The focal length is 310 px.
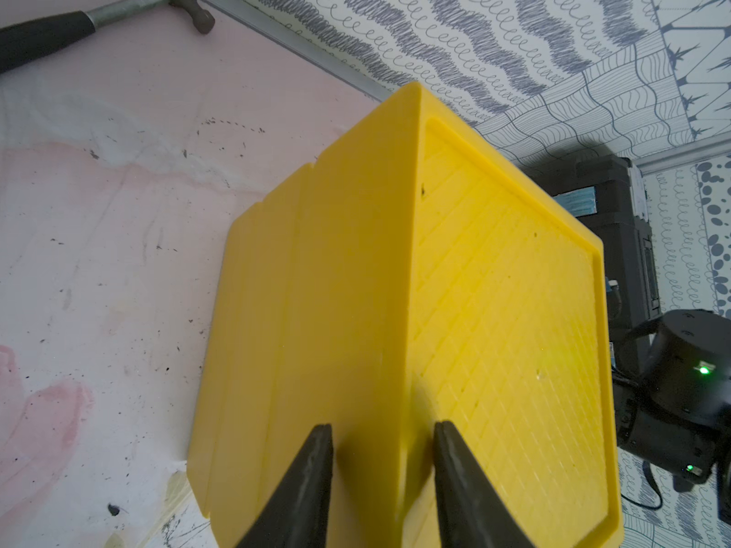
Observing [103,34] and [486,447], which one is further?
[103,34]

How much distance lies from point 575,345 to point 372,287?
0.438ft

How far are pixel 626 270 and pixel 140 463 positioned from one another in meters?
0.704

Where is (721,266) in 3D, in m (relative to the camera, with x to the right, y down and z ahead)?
(0.671, -0.013, 0.535)

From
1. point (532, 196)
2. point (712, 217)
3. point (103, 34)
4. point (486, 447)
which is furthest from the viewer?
point (712, 217)

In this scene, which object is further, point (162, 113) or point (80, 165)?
point (162, 113)

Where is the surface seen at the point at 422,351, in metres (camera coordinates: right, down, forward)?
(0.017, 0.022, 0.092)

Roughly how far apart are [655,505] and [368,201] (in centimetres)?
80.7

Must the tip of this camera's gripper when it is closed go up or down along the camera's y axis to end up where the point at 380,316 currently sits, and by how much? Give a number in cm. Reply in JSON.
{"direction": "up", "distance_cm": 3.7}

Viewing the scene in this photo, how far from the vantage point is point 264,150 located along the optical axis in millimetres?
305

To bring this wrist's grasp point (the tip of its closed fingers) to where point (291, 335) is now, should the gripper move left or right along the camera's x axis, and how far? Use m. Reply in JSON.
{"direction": "left", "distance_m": 0.038}

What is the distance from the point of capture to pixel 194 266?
0.845 ft

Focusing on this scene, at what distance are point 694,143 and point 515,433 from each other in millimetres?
724

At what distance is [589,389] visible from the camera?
167mm

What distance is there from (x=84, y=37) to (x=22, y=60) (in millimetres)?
43

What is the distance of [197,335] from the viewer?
0.254m

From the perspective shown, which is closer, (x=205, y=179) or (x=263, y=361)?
(x=263, y=361)

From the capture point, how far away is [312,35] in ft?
1.120

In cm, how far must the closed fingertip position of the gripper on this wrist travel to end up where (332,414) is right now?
1.8

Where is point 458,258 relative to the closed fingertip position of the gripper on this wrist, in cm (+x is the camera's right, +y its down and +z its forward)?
(2.8, -5.4, 1.4)

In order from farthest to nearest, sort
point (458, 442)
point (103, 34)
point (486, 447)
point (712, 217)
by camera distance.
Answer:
point (712, 217) > point (103, 34) > point (486, 447) > point (458, 442)

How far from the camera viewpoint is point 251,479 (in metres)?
0.140

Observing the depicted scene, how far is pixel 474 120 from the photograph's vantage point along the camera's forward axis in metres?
0.466

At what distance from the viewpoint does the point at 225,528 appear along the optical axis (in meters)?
0.156

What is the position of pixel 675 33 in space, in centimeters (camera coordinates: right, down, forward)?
(34.0, -24.7, 31.0)

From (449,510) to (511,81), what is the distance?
46.2cm

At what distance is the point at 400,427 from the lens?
0.079m
